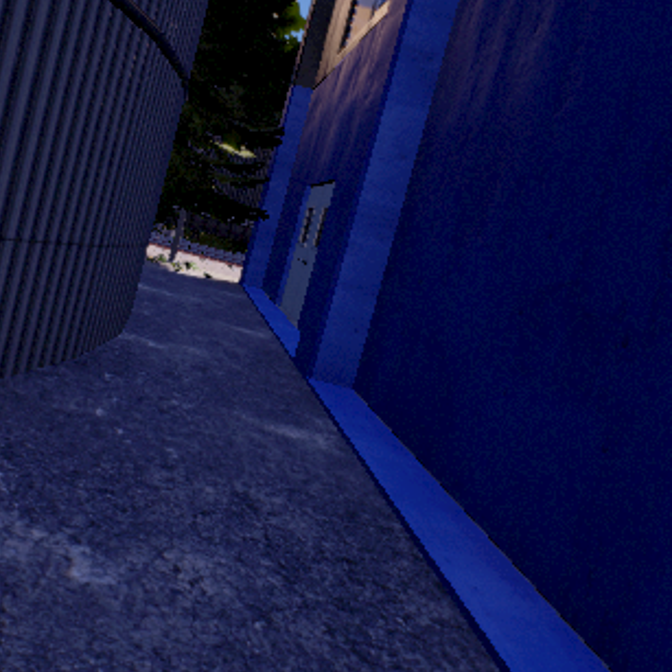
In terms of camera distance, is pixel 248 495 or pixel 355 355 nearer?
pixel 248 495

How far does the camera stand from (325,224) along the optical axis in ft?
37.0

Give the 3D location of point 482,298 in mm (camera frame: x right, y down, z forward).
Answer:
(966, -286, 5149)

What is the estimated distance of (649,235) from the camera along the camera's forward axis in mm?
3593

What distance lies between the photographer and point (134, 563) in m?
2.83

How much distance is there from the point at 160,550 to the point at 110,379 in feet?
8.61

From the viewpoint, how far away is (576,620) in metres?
3.51

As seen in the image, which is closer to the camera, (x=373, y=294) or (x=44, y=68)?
(x=44, y=68)

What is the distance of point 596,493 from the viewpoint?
3.56 meters

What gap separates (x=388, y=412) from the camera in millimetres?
6455

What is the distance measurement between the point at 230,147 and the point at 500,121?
12.9 metres

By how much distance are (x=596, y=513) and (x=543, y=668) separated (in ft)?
2.52

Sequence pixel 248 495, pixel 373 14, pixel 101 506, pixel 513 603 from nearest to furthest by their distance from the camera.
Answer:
pixel 101 506
pixel 513 603
pixel 248 495
pixel 373 14

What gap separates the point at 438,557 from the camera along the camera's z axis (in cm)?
386

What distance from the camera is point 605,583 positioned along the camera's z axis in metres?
3.38

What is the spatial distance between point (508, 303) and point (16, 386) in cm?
329

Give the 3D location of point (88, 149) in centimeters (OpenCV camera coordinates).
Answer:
(-182, -138, 482)

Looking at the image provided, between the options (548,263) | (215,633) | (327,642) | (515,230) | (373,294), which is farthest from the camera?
(373,294)

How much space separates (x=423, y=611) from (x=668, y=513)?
106 centimetres

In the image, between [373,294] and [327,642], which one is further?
[373,294]

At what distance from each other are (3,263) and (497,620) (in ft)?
11.0

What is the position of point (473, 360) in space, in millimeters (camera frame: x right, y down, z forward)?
(884, 136, 5070)

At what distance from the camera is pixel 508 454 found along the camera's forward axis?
437cm
